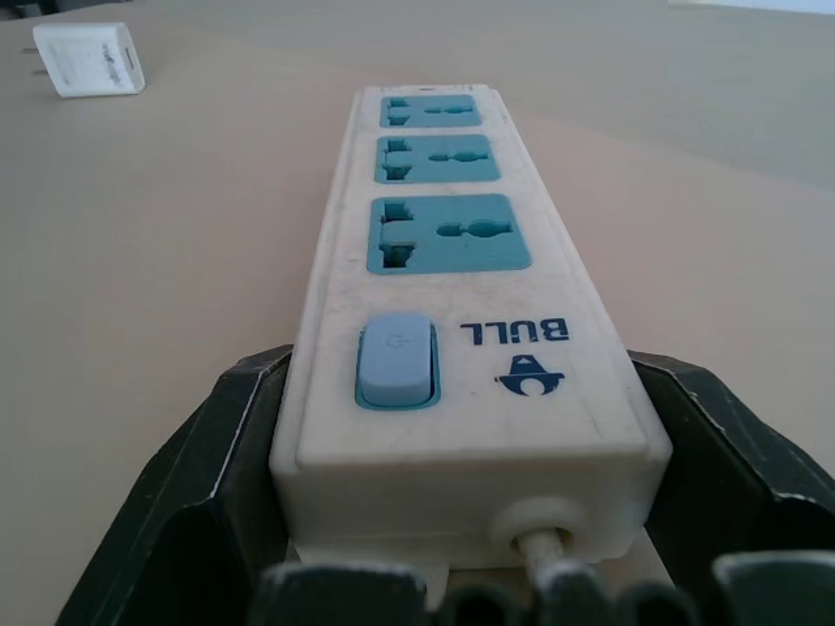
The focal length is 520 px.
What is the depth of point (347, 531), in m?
0.072
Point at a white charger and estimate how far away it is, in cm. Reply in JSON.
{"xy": [89, 61], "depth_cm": 30.6}
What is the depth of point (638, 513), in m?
0.072
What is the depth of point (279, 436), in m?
0.070
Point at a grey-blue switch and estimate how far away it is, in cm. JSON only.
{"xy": [397, 357], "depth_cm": 7.4}
